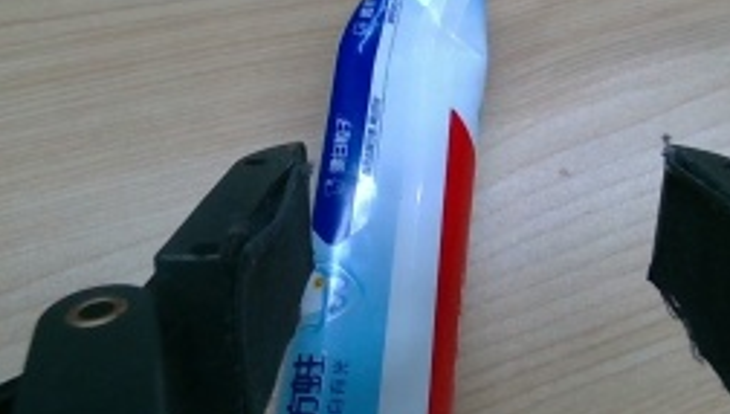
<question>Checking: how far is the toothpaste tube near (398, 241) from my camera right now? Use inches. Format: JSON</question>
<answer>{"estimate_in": 5.7}</answer>
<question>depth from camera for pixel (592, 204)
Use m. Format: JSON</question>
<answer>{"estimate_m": 0.183}</answer>
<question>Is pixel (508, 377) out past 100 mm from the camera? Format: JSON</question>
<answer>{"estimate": true}</answer>
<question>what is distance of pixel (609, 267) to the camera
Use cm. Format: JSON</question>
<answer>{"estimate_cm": 17.5}</answer>
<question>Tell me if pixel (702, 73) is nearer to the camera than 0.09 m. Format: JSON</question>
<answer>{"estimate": false}</answer>
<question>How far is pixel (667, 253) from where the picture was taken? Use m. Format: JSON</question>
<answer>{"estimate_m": 0.094}</answer>
